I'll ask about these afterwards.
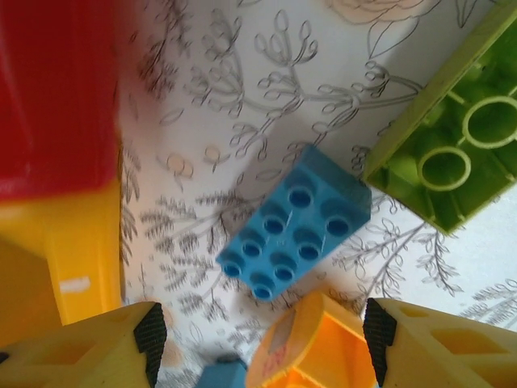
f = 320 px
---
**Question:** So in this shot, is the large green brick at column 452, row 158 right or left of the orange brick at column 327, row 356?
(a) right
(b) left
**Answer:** (a) right

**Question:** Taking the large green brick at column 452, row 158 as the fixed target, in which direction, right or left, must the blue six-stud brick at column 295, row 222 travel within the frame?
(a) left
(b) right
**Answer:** (b) right

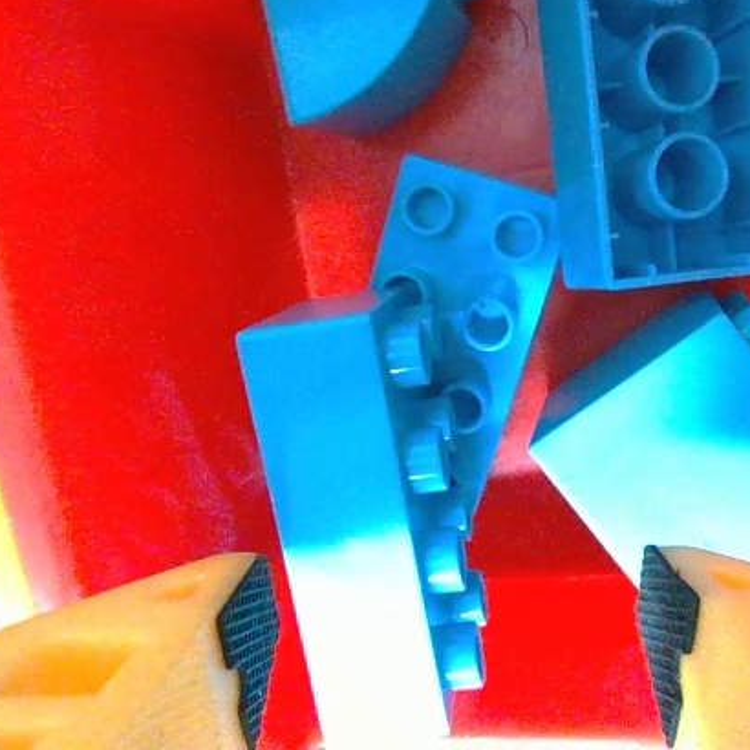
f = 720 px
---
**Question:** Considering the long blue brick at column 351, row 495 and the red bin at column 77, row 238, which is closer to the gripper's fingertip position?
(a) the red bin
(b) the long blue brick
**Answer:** (b) the long blue brick

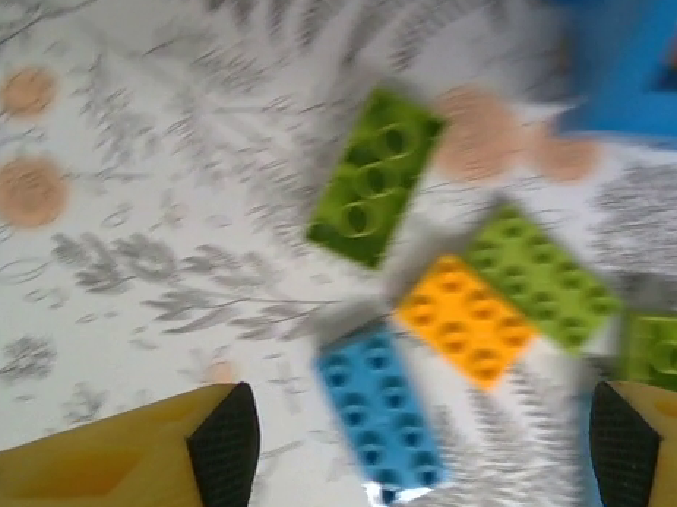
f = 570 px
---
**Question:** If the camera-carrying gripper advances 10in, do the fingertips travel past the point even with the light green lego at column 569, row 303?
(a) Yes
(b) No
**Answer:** (a) Yes

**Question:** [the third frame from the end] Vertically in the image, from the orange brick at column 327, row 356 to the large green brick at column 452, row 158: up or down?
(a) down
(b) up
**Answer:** (b) up

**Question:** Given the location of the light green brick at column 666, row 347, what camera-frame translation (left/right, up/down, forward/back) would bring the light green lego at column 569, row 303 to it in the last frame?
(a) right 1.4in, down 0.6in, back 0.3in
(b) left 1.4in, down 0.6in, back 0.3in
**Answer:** (a) right 1.4in, down 0.6in, back 0.3in

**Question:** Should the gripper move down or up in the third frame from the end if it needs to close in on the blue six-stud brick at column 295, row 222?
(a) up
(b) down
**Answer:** (a) up

